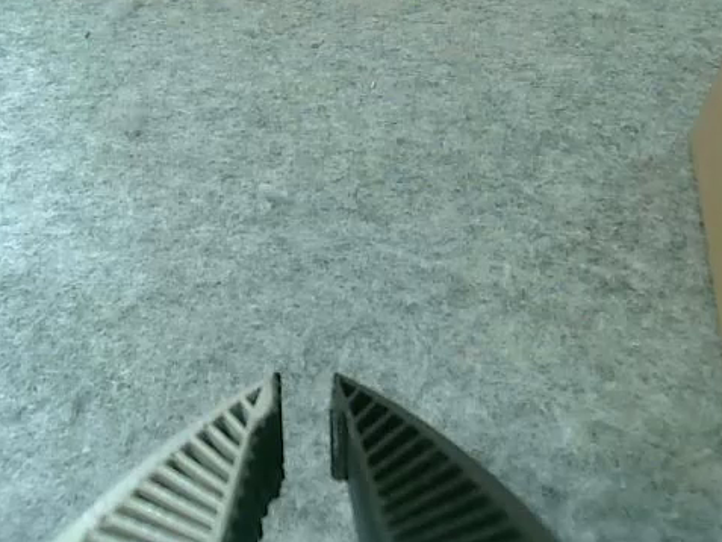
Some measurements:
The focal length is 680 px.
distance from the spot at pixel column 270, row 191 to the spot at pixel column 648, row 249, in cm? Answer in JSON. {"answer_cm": 17}
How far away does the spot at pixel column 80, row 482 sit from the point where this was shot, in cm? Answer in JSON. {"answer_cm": 24}
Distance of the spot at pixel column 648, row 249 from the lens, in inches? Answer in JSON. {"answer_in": 12}
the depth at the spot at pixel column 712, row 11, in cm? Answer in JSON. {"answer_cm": 40}
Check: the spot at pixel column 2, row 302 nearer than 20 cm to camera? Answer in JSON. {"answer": false}
